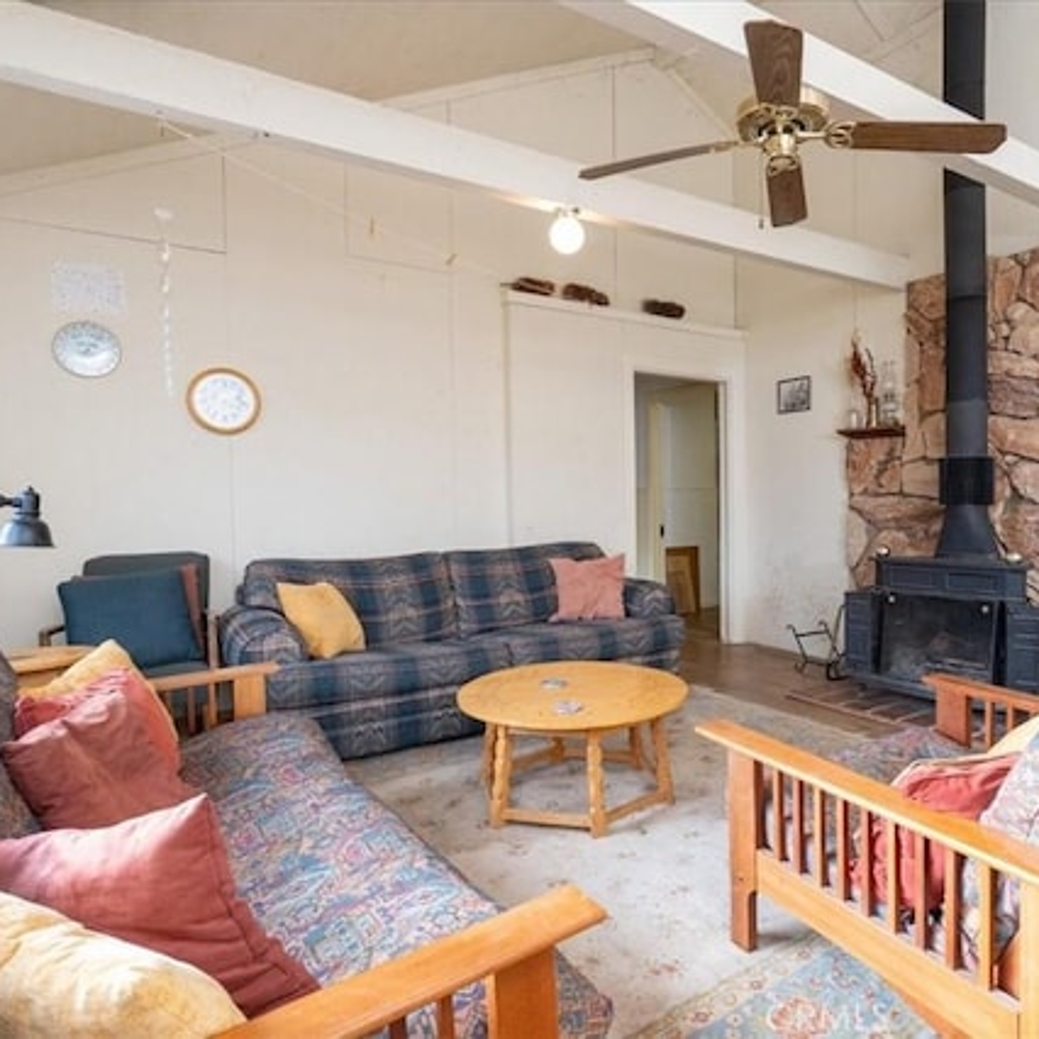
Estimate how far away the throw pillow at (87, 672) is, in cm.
197.2
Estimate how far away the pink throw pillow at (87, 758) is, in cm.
147.6
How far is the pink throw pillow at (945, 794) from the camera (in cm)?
137.6
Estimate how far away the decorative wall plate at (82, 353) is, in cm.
348.6
